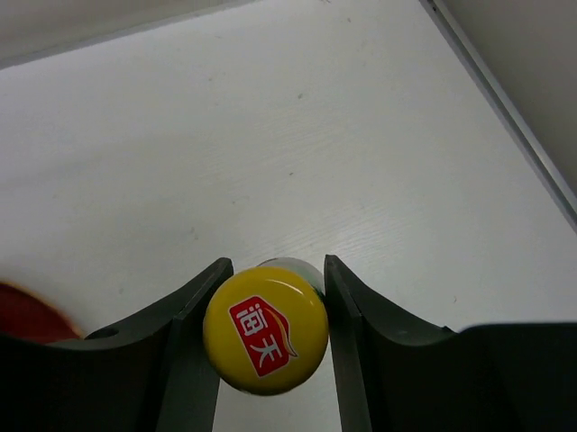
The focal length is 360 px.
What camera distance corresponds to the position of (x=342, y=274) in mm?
117

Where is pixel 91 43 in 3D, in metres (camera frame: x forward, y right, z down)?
(0.389, -0.221, -0.195)

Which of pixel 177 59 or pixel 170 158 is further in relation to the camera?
pixel 177 59

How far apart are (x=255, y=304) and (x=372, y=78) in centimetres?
36.2

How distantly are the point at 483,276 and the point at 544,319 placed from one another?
0.063 m

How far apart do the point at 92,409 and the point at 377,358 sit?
0.150 feet

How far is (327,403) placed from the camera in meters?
0.282

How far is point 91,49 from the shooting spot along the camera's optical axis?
386mm

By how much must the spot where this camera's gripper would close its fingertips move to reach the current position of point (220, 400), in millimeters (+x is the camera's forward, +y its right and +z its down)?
(130, -50, 125)

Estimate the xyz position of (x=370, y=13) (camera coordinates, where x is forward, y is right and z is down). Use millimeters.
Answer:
(424, 97, -248)

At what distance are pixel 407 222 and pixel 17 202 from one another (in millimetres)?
365

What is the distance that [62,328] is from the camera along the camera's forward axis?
0.941ft

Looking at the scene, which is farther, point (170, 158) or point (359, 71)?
point (359, 71)

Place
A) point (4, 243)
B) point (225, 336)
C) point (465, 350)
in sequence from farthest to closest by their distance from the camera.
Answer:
point (4, 243)
point (225, 336)
point (465, 350)

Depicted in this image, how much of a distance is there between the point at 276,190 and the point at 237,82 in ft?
0.438

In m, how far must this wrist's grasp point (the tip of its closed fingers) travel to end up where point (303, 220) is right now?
0.185

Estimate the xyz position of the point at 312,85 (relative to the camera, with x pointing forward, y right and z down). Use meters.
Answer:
(0.383, 0.024, -0.145)

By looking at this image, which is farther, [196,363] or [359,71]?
[359,71]

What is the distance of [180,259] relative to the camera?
315 millimetres

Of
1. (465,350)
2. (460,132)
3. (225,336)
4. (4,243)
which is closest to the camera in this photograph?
(465,350)

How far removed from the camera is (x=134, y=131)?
0.354 meters

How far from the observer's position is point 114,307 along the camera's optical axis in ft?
0.980

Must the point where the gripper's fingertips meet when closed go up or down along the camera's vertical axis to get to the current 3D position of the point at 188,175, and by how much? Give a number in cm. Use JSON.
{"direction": "up", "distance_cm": 6.1}

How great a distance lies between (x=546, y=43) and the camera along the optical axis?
14.17 inches

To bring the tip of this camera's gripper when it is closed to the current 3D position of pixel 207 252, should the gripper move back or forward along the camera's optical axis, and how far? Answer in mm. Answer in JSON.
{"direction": "forward", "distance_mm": 169}

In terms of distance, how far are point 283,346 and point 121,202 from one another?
0.292 metres

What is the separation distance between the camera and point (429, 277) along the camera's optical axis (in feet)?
1.054
